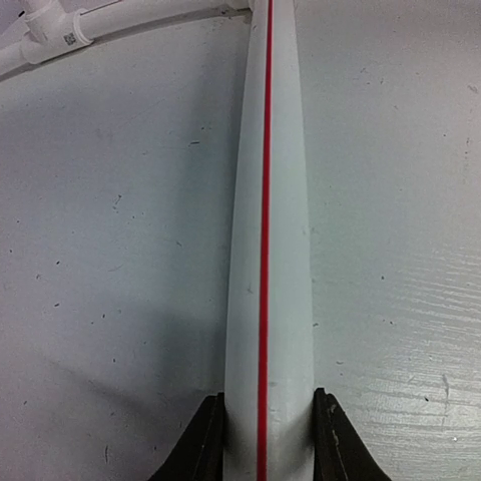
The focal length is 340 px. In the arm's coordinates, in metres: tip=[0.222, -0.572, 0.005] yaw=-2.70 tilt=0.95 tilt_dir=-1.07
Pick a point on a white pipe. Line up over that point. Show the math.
White pipe: at (289, 386)
Going straight down, the gripper lands at: (274, 406)
Gap right in the picture ≈ 0.005 m
Gap up in the picture ≈ 0.006 m
Picture right, in the arm's axes = (cos(yaw), sin(yaw)) = (cos(-2.70), sin(-2.70)) = (-0.904, -0.427)
Picture up, in the arm's axes = (-sin(yaw), cos(yaw)) = (0.427, -0.904)
Move = gap right × picture right + gap up × picture up = 0.005 × (-0.904, -0.427) + 0.006 × (0.427, -0.904) = (-0.002, -0.008) m
Goal = tip + move = (0.222, -0.572) + (-0.002, -0.008) = (0.220, -0.580) m
Distance to move = √((-0.002)² + (-0.008)²) = 0.008 m
Lined up already (within 0.02 m)? 0.008 < 0.02, so yes
